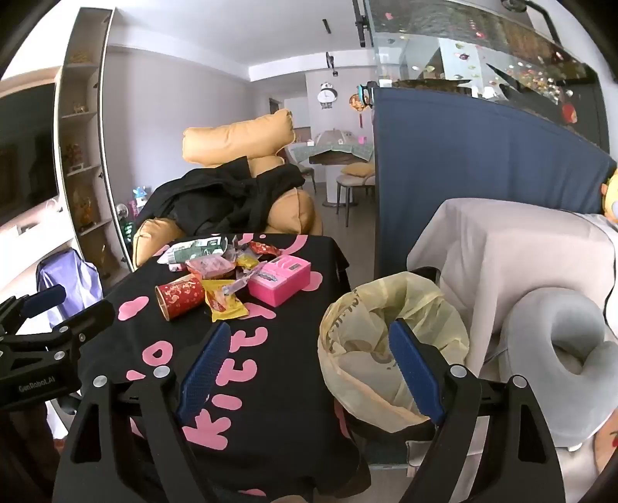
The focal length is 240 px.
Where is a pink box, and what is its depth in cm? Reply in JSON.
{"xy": [280, 280], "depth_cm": 42.1}
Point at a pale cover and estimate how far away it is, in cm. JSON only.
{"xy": [513, 263], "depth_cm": 28.0}
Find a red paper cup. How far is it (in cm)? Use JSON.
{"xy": [181, 295], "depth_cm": 37.6}
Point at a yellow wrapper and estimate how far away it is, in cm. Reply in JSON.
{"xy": [224, 303], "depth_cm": 41.5}
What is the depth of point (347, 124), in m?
3.908
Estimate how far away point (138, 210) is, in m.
1.895
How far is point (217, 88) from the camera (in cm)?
287.7
